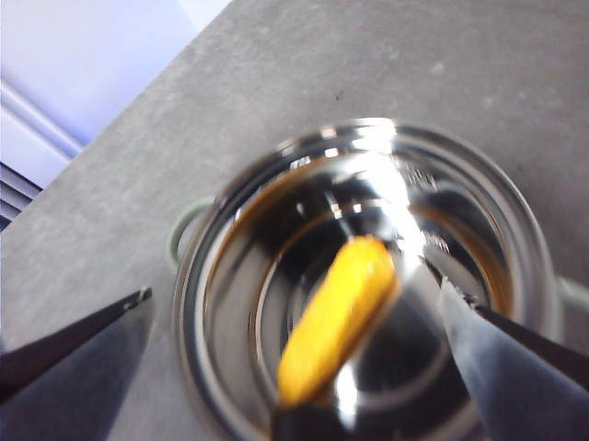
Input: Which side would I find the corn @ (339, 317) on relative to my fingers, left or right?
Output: Relative to the end effector, the corn @ (339, 317) falls on the right.
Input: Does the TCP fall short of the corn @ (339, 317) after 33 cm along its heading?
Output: no
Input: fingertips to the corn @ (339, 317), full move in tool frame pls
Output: Using the gripper's own axes, the move from the fingertips to the corn @ (339, 317) is 2.7 cm right, 10.1 cm down and 13.7 cm forward.
